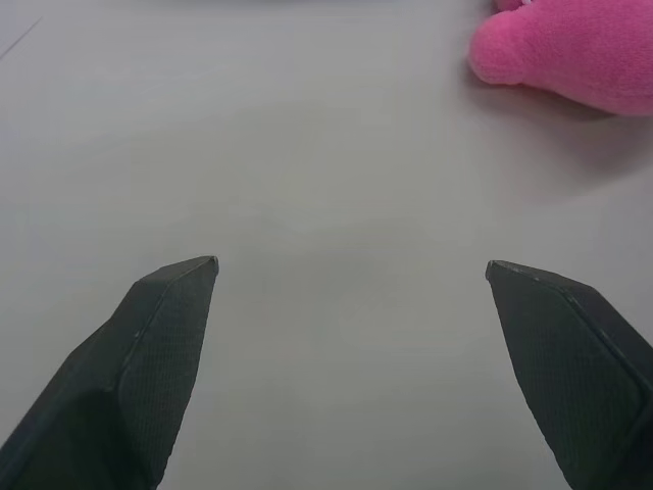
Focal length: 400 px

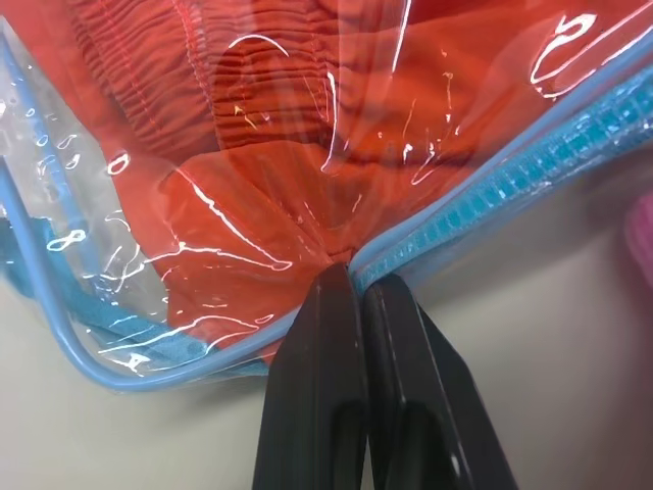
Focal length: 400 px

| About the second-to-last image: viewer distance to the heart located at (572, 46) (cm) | 16 |
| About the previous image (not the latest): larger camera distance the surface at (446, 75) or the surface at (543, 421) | surface at (446, 75) |
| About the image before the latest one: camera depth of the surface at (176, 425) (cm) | 7 |
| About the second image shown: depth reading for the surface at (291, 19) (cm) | 11 |
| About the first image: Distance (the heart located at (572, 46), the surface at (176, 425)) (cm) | 19 |
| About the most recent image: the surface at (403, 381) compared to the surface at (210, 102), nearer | surface at (403, 381) |
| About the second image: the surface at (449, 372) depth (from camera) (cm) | 6 |
